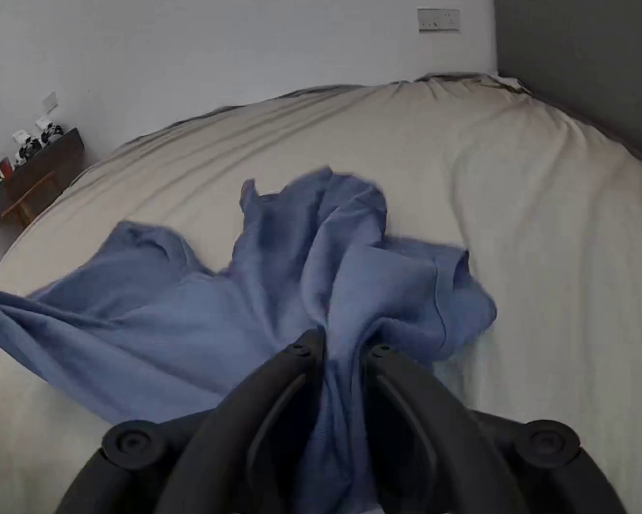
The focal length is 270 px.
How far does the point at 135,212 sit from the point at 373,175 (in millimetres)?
469

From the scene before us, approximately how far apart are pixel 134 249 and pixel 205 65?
1.016 m

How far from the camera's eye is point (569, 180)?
28.0 centimetres

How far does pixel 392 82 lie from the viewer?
928 millimetres

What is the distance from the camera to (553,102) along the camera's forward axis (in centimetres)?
52.1

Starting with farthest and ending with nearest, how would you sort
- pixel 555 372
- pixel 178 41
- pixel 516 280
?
pixel 178 41 → pixel 516 280 → pixel 555 372

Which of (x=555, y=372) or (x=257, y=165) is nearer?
(x=555, y=372)

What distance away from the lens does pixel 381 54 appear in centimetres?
85.9

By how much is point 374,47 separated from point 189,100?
0.858 metres

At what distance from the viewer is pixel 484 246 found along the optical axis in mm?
245

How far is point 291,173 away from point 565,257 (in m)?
0.408

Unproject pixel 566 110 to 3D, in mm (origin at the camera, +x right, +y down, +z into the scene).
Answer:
(687, -386, 476)

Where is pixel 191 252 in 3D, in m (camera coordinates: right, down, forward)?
(-0.159, -0.002, 0.313)

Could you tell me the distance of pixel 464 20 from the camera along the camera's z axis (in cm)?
69.3

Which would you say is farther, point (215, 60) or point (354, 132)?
point (215, 60)

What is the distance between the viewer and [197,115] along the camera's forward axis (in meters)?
1.087

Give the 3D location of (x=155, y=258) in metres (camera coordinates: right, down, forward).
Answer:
(-0.217, 0.008, 0.319)

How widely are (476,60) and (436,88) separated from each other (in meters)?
0.347

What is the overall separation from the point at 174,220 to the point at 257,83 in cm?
87.6

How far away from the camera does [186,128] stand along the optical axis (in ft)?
3.140

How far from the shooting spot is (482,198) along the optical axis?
0.983ft

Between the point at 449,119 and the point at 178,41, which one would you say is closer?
the point at 449,119

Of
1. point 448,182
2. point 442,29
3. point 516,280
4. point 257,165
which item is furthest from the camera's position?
point 442,29
